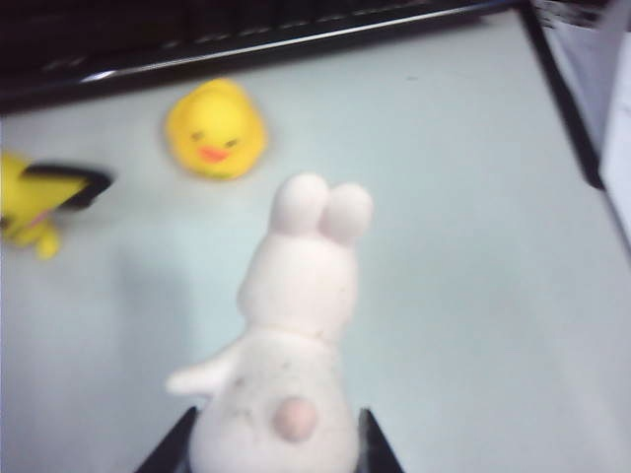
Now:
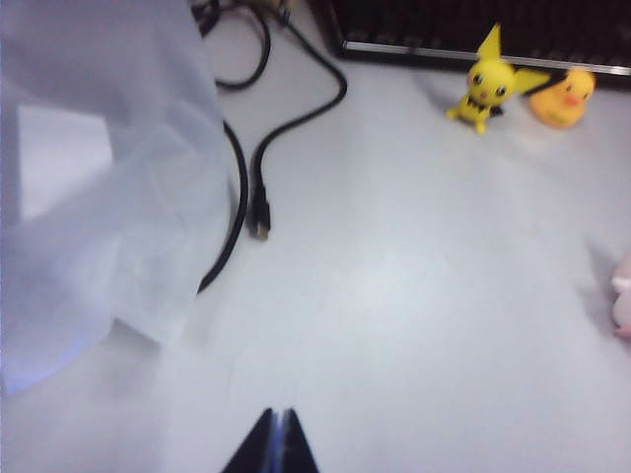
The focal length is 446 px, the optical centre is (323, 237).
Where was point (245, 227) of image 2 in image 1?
out of view
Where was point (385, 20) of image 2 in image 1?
out of view
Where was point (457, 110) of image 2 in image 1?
out of view
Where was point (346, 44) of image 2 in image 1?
out of view
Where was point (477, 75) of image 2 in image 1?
out of view
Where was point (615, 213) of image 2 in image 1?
hidden
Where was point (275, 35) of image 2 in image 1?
out of view
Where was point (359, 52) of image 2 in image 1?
out of view
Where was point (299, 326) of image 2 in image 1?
out of view
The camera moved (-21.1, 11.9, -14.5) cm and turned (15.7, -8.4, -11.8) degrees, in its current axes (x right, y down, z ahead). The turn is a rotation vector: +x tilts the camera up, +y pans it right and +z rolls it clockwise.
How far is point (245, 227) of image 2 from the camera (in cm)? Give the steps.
Match in image 1: out of view, so can't triangulate
Depth ~ 23.3 cm
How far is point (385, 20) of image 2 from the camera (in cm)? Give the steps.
Match in image 1: out of view, so can't triangulate
Depth ~ 33.6 cm
